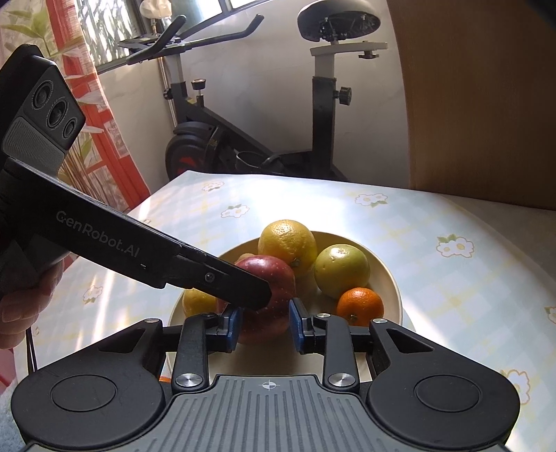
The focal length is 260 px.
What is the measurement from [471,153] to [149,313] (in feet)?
1.532

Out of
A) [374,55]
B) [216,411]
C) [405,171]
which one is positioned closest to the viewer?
[216,411]

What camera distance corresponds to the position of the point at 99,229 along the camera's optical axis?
0.229 feet

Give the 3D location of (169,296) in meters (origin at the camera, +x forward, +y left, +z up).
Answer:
(0.286, 0.114, -0.063)

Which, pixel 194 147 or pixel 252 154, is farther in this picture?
pixel 194 147

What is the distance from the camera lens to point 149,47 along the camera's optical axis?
514mm

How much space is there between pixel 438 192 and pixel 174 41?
103.9 cm

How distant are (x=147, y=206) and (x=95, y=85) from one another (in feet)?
1.851

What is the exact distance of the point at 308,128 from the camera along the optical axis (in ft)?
3.280

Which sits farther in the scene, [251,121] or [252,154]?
[251,121]

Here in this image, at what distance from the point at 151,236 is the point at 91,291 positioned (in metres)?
0.362

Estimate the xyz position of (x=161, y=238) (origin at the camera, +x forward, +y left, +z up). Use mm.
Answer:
(81, 35, 2)

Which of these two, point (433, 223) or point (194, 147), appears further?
point (194, 147)

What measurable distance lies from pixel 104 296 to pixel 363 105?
976 millimetres

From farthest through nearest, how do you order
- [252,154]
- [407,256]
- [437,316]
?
[252,154]
[407,256]
[437,316]

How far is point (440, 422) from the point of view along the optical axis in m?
0.036

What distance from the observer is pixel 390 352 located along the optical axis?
0.217 ft

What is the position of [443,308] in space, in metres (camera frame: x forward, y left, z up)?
(0.179, -0.150, -0.055)

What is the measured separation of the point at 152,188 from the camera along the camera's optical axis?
123.9 cm

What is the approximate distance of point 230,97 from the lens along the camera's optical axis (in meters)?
1.081

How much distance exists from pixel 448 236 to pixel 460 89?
19.5 centimetres

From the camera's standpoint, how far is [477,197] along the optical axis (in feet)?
0.950

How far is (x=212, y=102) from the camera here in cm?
114.3
